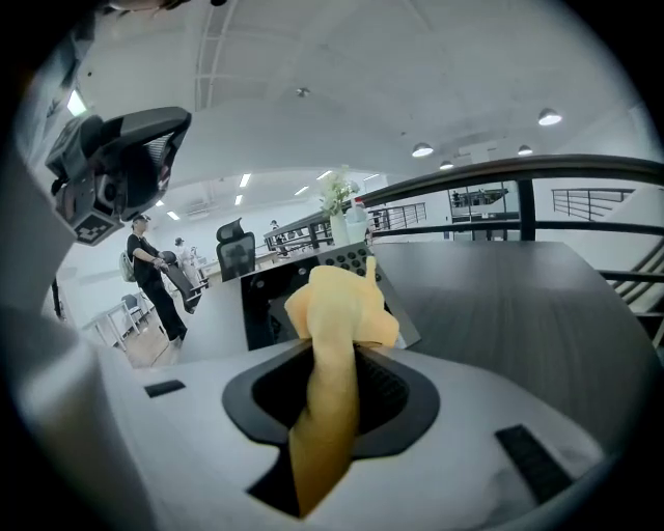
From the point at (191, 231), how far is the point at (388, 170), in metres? Straight-line distance, the point at (191, 231) to the point at (388, 170): 8.08 m.
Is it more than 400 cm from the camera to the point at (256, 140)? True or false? False
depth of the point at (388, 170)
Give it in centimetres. Relative to the camera, the point at (388, 170) sits at a depth of 452 cm.
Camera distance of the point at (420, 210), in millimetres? Measured from the camera, the point at (420, 210) is 6771 mm away.
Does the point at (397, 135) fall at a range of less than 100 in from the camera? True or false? False
